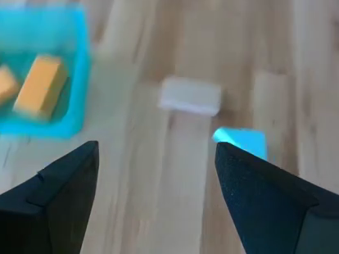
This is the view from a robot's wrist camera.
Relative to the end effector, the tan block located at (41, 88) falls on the left.
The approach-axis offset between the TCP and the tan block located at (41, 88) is 16.4cm.
